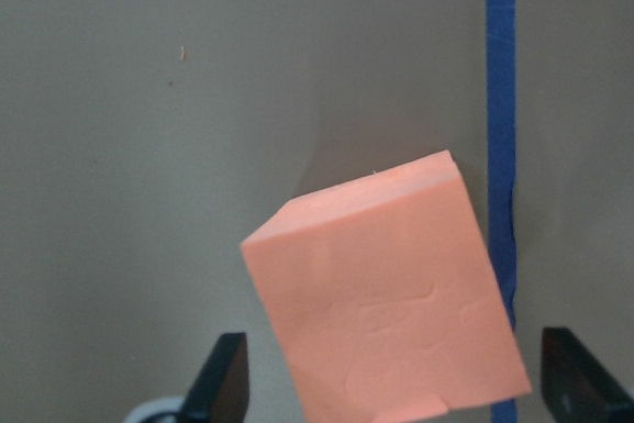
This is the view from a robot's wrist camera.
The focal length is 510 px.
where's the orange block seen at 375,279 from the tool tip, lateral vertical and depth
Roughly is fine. Travel 1 cm left, 3 cm up and 2 cm back.
